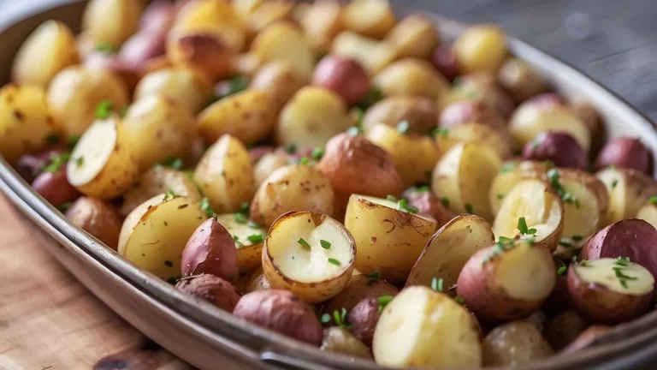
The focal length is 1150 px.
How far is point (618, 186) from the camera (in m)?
0.56
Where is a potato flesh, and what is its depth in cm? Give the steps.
Position in the image: (426, 332)
Endpoints: (376, 325), (480, 340)
Size in the image = sqrt((480 - 376)**2 + (340 - 325)**2) = 105 px
Real size ~ 3.9 cm
Distance from the camera = focal length * real size / size in the image = 1150 * 3.9 / 105 = 42.7 cm
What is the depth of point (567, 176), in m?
0.55
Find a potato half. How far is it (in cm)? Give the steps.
Position in the image: (507, 280)
Endpoints: (458, 295), (553, 265)
Size in the image = sqrt((553 - 458)**2 + (295 - 265)**2) = 100 px
Real size ~ 3.9 cm
Distance from the camera = focal length * real size / size in the image = 1150 * 3.9 / 100 = 44.9 cm
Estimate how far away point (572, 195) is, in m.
0.54
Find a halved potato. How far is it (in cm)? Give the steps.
Position in the image: (387, 235)
Endpoints: (349, 200), (414, 262)
Size in the image = sqrt((414 - 349)**2 + (262 - 200)**2) = 90 px
Real size ~ 3.8 cm
Distance from the camera = focal length * real size / size in the image = 1150 * 3.8 / 90 = 48.6 cm
